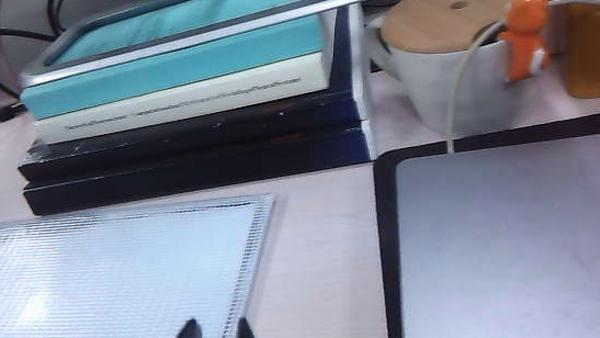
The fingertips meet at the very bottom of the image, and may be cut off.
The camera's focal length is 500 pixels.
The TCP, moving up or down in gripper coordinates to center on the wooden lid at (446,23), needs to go 3 cm down.
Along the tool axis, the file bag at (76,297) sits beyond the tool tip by 16 cm.
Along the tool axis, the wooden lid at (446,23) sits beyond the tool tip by 25 cm.
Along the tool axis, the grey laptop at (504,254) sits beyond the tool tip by 11 cm.
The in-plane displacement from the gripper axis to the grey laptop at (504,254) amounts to 12 cm right and 9 cm down.
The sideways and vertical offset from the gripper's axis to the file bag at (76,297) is 12 cm left and 18 cm down.
